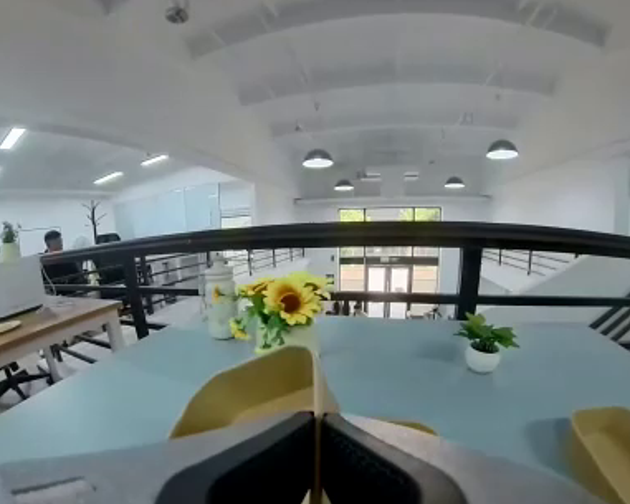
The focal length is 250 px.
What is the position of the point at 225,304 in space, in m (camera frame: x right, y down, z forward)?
(-0.204, 0.116, 0.544)

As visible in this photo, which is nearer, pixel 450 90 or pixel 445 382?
pixel 445 382

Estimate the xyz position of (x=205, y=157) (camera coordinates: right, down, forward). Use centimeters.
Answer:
(-175.4, -156.6, 388.7)

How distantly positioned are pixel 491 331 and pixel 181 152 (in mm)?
4158

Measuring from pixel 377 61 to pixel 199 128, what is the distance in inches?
111.55

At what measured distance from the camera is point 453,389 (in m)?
0.322

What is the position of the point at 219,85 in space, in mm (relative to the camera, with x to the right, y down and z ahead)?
(-1564, -2810, 3759)

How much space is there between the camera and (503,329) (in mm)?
344

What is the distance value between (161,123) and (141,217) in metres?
3.698

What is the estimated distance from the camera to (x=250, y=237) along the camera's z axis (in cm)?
82.9

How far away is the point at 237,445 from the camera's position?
66 millimetres

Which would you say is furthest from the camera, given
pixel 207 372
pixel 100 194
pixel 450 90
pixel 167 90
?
pixel 100 194

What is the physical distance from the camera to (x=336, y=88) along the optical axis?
3922mm

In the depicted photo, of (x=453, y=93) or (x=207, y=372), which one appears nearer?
(x=207, y=372)

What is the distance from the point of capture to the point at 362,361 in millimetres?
433

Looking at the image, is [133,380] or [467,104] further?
[467,104]

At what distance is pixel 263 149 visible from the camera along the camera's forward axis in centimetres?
531.4

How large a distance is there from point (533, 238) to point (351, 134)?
17.137 ft

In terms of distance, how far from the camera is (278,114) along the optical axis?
462.2 cm

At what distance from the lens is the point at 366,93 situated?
4011mm

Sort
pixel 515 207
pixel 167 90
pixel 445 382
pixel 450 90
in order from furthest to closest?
pixel 515 207 → pixel 450 90 → pixel 167 90 → pixel 445 382

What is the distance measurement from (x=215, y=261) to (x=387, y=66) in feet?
13.829

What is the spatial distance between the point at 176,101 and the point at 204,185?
2.807m
